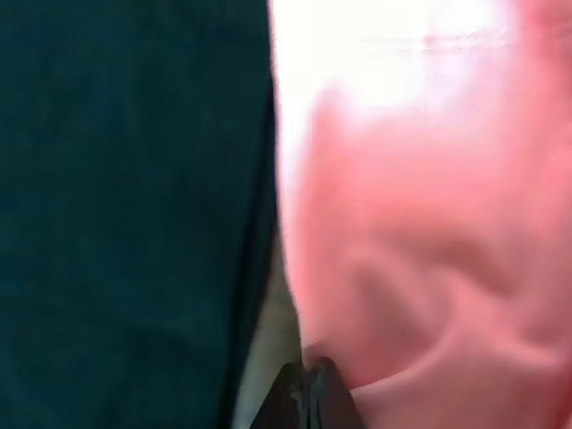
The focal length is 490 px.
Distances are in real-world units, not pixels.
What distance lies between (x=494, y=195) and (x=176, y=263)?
0.221ft

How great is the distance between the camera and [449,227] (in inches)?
3.86

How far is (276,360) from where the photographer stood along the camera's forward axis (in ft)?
0.33

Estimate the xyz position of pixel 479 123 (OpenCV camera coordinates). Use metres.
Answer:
(0.040, -0.019, 0.099)

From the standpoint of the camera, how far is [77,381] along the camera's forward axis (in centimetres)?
10.4

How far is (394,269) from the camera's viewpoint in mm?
99

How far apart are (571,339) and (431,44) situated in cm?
6.7

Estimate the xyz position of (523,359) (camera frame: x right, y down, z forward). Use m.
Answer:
(0.048, 0.029, 0.095)

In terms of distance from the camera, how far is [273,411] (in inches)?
2.79

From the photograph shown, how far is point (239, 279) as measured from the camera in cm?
10.2

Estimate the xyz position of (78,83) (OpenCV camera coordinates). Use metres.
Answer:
(-0.045, -0.028, 0.107)

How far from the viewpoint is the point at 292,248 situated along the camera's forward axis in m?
0.10

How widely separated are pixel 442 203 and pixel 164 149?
5.9 centimetres

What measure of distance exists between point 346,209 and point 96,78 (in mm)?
60

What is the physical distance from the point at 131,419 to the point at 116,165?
0.175 feet

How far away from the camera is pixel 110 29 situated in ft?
0.35

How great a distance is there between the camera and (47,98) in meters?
0.11
